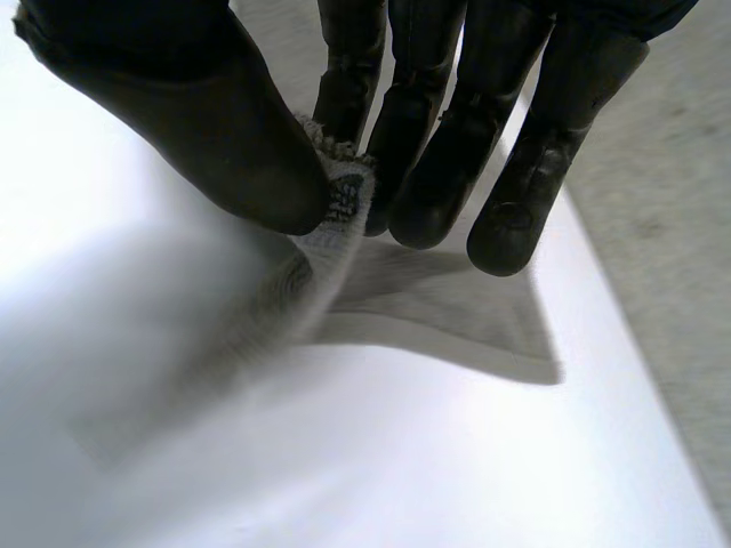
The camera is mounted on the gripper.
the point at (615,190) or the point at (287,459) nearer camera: the point at (287,459)
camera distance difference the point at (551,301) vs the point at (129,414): 10.9 inches
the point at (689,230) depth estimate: 20.7 inches
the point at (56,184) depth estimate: 7.5 inches
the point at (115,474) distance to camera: 6.6 inches
